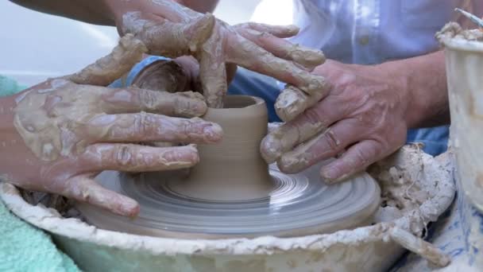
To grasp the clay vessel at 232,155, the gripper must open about 0.082 m.
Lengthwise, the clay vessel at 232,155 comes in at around 0.125 m.
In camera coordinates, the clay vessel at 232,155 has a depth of 0.990 m.
